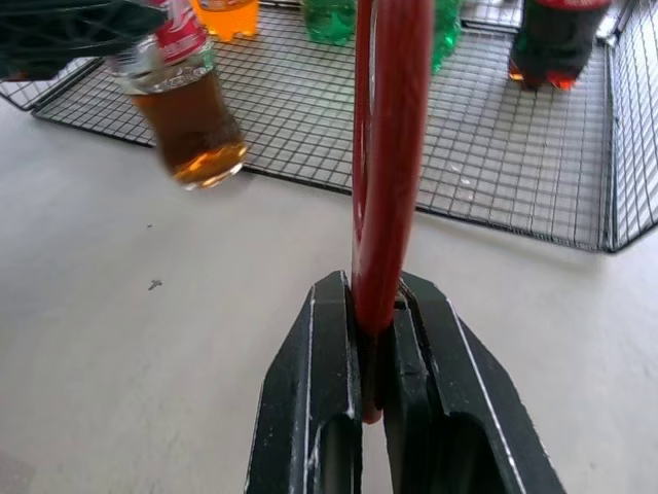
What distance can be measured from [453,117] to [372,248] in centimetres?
30.2

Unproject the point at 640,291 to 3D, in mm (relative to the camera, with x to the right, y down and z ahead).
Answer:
(173, 25, 221)

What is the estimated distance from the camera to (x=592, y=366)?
0.200 m

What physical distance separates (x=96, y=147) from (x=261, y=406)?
35.1cm

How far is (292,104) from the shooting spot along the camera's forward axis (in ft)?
1.155

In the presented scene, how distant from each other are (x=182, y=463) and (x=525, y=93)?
0.364m

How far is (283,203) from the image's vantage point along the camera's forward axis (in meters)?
0.285

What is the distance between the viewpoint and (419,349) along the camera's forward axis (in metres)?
0.065

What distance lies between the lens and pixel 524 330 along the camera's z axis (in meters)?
0.214

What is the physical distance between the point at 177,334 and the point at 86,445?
6.7cm

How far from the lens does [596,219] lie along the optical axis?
25.2cm

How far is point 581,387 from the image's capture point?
194 millimetres

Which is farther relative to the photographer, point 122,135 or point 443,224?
point 122,135

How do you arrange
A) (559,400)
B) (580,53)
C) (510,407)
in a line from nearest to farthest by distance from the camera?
(510,407)
(559,400)
(580,53)

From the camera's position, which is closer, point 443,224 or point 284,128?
point 443,224

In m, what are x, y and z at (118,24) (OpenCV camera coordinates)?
(-0.096, -0.104, 0.187)

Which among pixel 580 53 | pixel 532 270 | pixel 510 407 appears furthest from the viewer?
pixel 580 53

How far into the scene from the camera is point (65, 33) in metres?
0.179

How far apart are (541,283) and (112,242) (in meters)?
0.274

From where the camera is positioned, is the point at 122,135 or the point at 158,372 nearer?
the point at 158,372

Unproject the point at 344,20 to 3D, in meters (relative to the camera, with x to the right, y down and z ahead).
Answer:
(0.019, -0.214, 0.381)

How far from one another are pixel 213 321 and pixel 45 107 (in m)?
0.297

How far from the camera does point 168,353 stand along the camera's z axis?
0.223 m
